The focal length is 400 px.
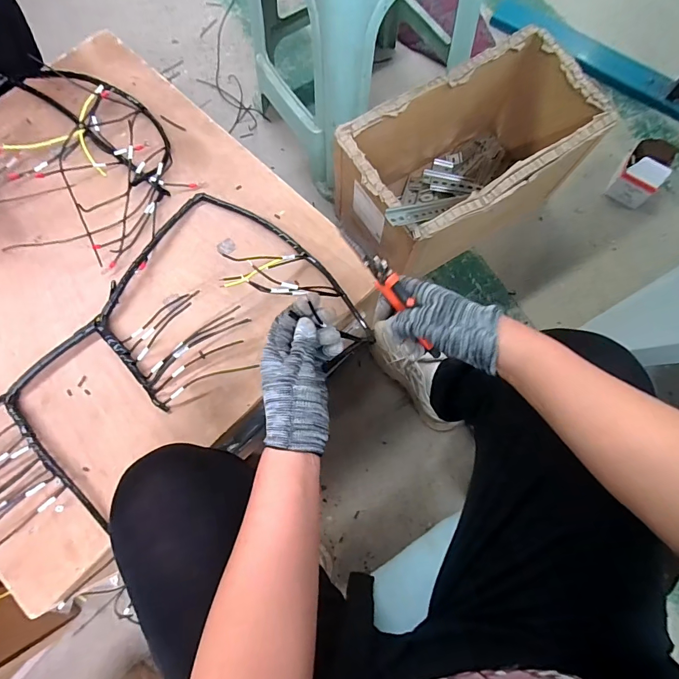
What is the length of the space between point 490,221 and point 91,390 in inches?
32.79

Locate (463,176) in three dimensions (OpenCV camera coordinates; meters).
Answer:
(0.284, -0.372, 0.931)

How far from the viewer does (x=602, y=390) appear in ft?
1.018

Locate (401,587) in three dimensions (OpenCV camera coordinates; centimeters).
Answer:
(7.8, 31.2, 50.5)

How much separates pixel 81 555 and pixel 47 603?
0.065 meters

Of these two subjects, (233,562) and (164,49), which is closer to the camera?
(233,562)

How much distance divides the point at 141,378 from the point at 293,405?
0.870ft

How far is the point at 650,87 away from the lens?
0.987 metres

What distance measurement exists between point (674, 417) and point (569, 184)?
80.4cm

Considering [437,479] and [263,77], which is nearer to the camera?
[437,479]

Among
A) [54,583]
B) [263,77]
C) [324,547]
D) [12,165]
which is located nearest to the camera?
[54,583]

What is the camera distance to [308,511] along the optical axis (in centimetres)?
35.1

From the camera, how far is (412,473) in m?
0.789

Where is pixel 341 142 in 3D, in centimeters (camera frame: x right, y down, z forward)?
(0.3, -33.3, 68.8)

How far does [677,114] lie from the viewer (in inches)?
38.22

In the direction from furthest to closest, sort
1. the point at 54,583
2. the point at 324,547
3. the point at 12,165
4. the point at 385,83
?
the point at 385,83, the point at 324,547, the point at 12,165, the point at 54,583

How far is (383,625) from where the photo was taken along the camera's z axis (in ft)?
1.547

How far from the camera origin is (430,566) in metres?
0.513

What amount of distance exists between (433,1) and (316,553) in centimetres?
126.8

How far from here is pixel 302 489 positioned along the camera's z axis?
1.152ft

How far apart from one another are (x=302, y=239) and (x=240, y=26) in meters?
0.863

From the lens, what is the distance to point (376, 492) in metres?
0.775
